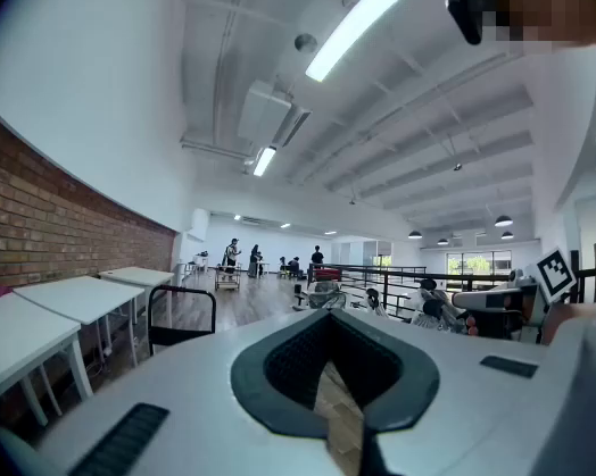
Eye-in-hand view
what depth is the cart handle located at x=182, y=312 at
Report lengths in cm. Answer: Approx. 256.7 cm
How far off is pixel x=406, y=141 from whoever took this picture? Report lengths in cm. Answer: Approx. 270.8 cm
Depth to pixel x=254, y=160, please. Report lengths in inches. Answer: Approx. 114.3 in
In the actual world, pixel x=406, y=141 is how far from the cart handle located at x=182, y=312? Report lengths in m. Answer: Approx. 5.204 m
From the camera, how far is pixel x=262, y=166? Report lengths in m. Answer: Approx. 3.180 m
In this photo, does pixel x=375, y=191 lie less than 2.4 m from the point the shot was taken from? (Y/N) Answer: N
